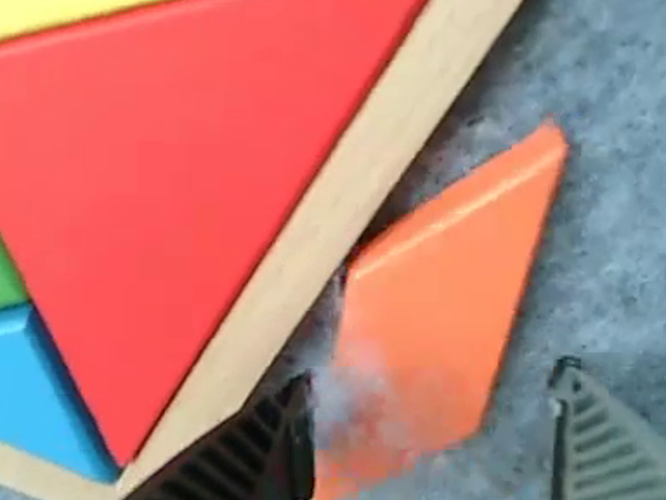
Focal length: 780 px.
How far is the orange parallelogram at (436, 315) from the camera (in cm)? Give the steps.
True size ≈ 2.6 cm
Edges: (343, 286), (508, 338)
Size in pixels = √((508 − 343)² + (338 − 286)²) = 173 px
Depth = focal length × true size / size in pixels = 780 × 2.6 / 173 = 11.7 cm
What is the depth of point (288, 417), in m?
0.116
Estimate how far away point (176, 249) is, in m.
0.110
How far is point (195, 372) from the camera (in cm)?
12.1
